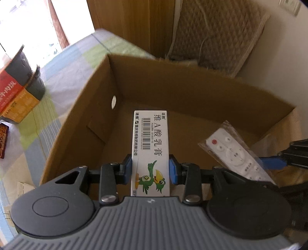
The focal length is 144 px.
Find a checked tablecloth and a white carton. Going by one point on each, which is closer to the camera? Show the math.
Checked tablecloth: at (63, 63), depth ≈ 38.7 cm
White carton: at (150, 146), depth ≈ 14.2 cm
Depths: 14.2 < 38.7
Answer: white carton
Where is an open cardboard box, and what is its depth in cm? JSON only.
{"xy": [80, 123], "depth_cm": 18.3}
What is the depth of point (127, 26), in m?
0.558
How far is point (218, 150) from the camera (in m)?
0.170
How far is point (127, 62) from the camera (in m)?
0.204
